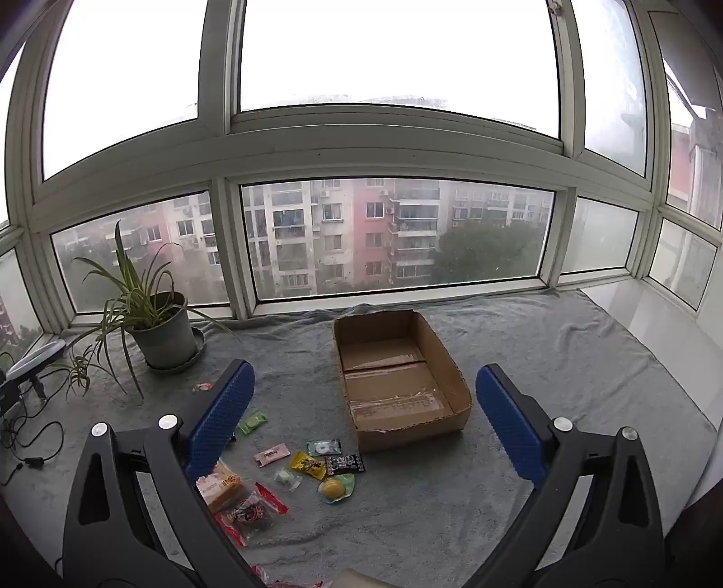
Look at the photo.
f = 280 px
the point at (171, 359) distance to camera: 437 mm
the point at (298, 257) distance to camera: 625 mm
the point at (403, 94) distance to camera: 499 mm
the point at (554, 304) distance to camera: 672 mm
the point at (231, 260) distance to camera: 535 mm
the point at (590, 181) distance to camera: 577 mm
